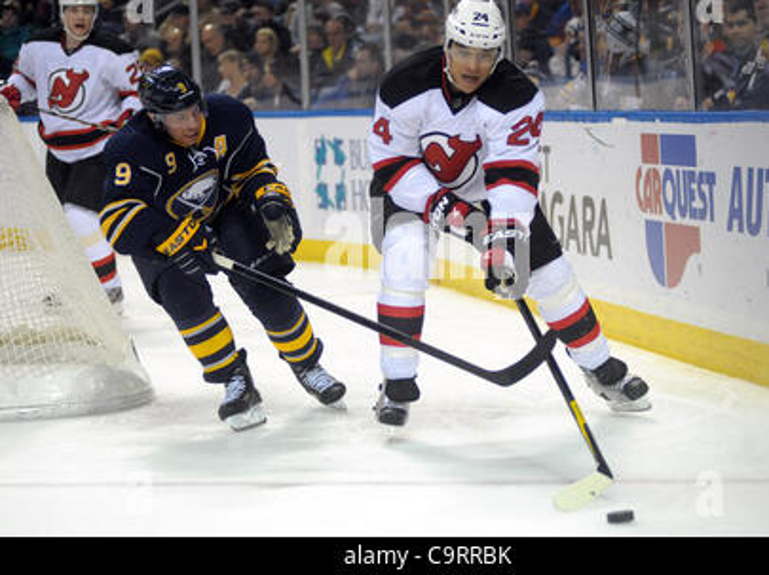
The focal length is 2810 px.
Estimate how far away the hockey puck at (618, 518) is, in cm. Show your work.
Edge pixels: (606, 518), (634, 515)
Real size ≈ 5.7 cm
Size in pixels = √((634 − 606)² + (518 − 515)²) = 28 px
Distance = focal length × real size / size in pixels = 2810 × 5.7 / 28 = 572.0 cm
